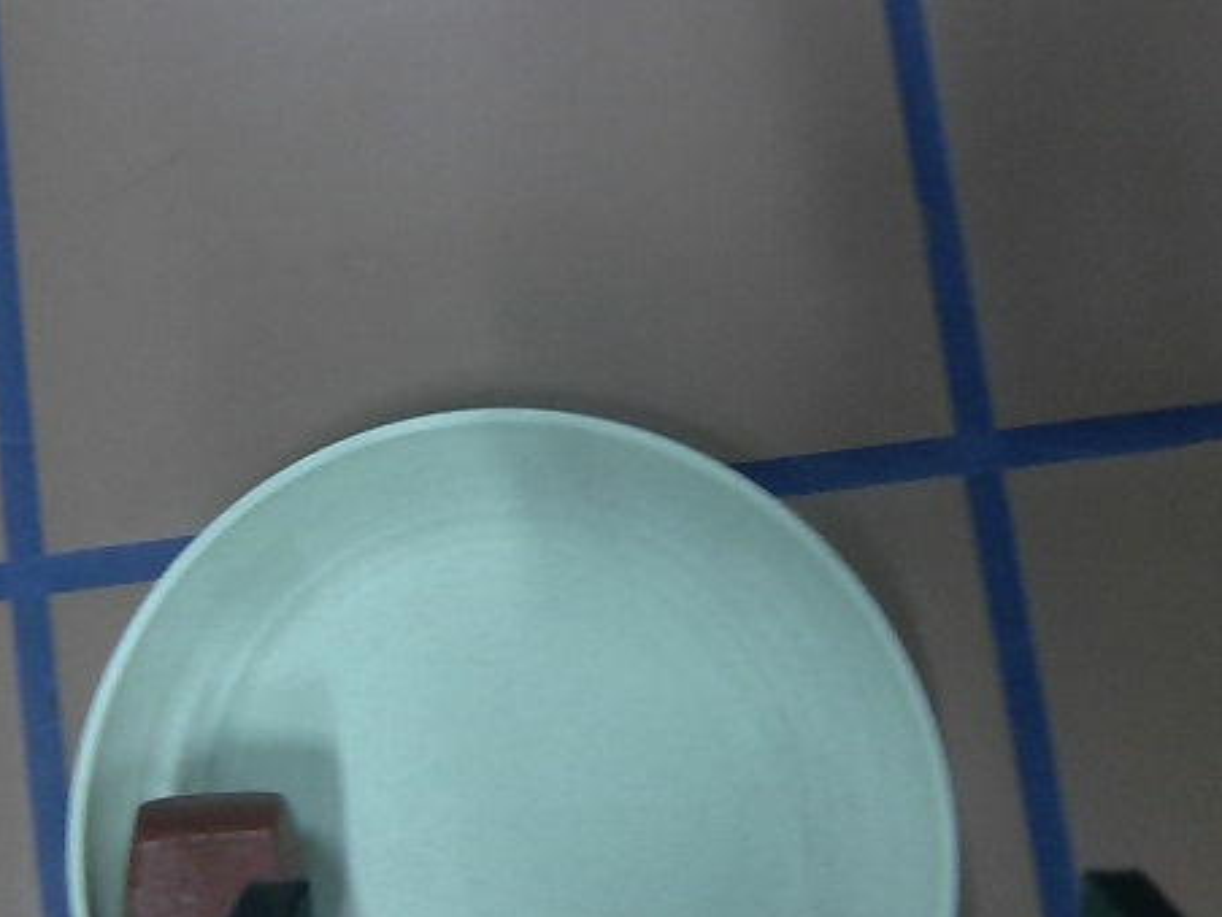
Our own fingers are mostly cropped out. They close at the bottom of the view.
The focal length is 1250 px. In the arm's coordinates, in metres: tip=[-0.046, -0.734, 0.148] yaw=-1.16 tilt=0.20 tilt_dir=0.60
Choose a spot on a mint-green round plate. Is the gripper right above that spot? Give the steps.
Mint-green round plate: pixel (590, 729)
Going straight down, the gripper lands at: (664, 748)
Offset right in the image ≈ -0.017 m
Offset up in the image ≈ 0.005 m
Image right, in the arm's axes = (cos(yaw), sin(yaw)) = (cos(-1.16), sin(-1.16)) = (0.399, -0.917)
Image up, in the arm's axes = (-sin(yaw), cos(yaw)) = (0.917, 0.399)
Move = offset right × image right + offset up × image up = -0.017 × (0.399, -0.917) + 0.005 × (0.917, 0.399) = (-0.002, 0.018) m
New position = tip + move = (-0.046, -0.734) + (-0.002, 0.018) = (-0.048, -0.716) m
Length of the move = √((-0.002)² + 0.018²) = 0.018 m
Lined up (within 0.02 m)? 0.018 < 0.02, so yes
